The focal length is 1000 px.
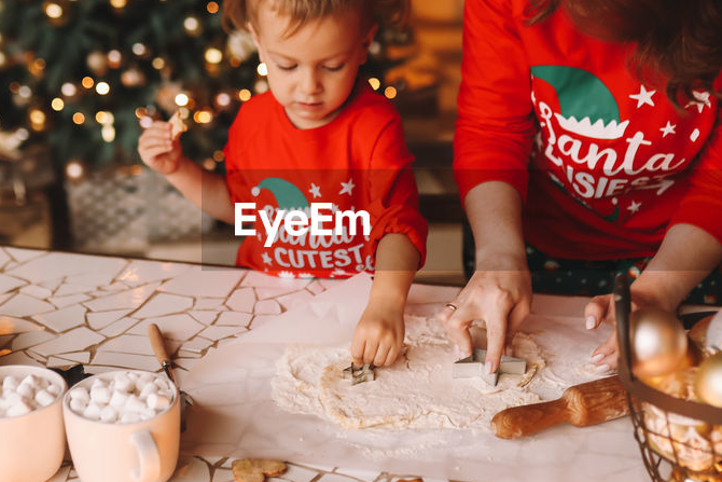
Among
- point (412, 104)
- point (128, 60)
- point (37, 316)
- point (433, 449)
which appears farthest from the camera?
point (412, 104)

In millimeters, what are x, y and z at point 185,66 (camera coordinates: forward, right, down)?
(2971, -515, -516)

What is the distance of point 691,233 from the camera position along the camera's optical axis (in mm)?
1316

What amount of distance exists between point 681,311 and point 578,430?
321 millimetres

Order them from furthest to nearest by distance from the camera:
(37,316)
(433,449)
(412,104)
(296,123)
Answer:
(412,104)
(296,123)
(37,316)
(433,449)

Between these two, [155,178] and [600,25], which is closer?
[600,25]

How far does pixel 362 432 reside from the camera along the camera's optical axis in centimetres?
103

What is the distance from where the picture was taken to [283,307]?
1292 millimetres

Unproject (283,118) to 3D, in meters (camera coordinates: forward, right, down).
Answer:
(1.61, -0.12, -0.20)

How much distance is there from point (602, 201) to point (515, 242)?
0.30 m

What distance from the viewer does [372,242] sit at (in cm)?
145

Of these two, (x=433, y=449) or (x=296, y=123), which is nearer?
(x=433, y=449)

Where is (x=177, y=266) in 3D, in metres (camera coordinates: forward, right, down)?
(1.40, -0.25, 0.04)

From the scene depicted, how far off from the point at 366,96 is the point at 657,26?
56cm

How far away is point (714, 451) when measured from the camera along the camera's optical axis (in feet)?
2.61

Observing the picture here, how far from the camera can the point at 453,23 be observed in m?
4.82

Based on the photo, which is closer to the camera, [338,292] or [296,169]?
[338,292]

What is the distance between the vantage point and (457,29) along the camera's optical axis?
16.0ft

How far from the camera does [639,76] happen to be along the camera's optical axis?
1.33 metres

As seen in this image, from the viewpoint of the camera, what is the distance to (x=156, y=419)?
90 centimetres

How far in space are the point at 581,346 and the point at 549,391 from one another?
4.3 inches

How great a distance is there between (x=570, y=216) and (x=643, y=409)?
78cm

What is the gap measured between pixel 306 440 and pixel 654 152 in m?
0.70
